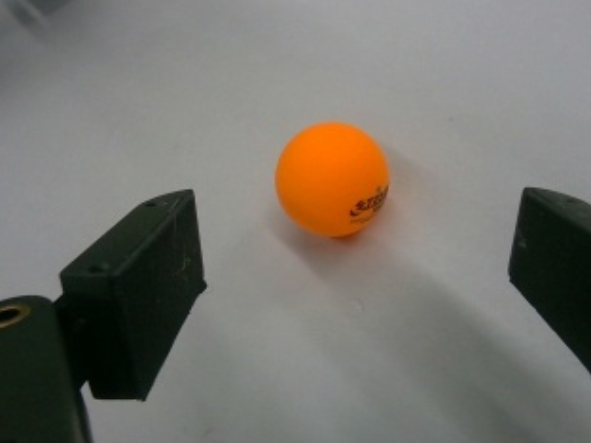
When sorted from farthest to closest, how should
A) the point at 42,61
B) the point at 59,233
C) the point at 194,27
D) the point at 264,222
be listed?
1. the point at 42,61
2. the point at 194,27
3. the point at 59,233
4. the point at 264,222

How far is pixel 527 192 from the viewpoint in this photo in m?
0.09

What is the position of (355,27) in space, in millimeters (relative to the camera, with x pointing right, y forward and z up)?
(32, 216, 103)

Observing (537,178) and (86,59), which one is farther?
(86,59)

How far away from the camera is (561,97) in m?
0.16

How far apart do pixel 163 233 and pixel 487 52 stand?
169 mm

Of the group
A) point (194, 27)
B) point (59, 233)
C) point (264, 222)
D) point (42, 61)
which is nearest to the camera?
point (264, 222)

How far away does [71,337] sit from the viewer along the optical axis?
0.233ft

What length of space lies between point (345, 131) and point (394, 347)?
0.07 metres

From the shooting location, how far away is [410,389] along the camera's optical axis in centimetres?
12.0

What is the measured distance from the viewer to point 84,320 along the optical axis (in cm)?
7.1

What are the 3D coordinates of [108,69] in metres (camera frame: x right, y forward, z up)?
(-0.115, 0.265, 0.095)

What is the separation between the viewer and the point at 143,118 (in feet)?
0.75

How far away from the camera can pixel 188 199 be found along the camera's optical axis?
97 mm

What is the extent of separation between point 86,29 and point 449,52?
0.836ft

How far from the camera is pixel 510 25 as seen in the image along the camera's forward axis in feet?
0.60

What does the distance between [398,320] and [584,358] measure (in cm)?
6.3

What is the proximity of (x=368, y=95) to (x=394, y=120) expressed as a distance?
0.069ft

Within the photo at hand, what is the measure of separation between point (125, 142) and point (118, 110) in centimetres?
3.0

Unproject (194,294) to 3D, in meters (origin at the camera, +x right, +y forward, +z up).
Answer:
(-0.023, 0.098, -0.017)

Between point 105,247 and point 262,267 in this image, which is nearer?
point 105,247

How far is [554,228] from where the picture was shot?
0.08 m

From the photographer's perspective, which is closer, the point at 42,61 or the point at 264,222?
the point at 264,222
